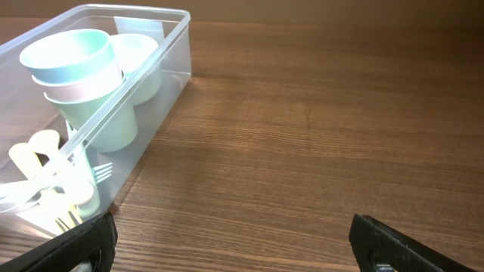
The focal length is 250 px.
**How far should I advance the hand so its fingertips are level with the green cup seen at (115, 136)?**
about 0.132 m

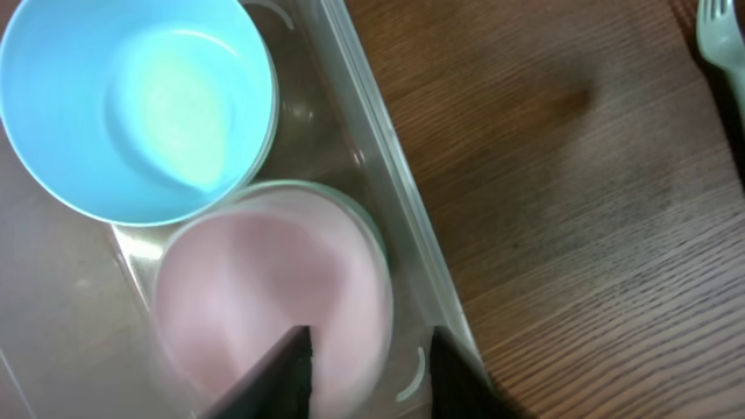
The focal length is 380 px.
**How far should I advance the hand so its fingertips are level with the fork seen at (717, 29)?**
about 0.184 m

